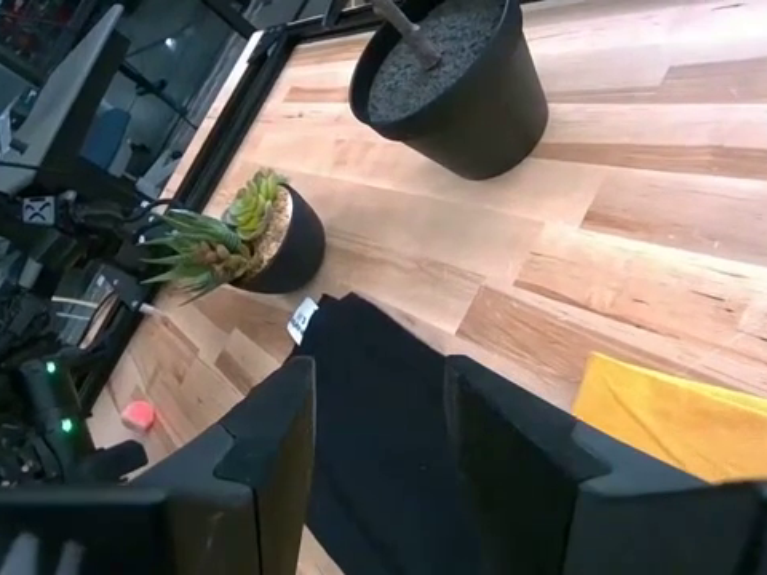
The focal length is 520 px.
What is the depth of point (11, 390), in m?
0.448
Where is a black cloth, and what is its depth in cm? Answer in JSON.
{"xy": [389, 519], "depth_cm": 30.8}
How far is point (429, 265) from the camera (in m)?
0.382
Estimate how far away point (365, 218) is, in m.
0.458
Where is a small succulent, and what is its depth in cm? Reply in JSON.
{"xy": [248, 214], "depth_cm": 44.8}
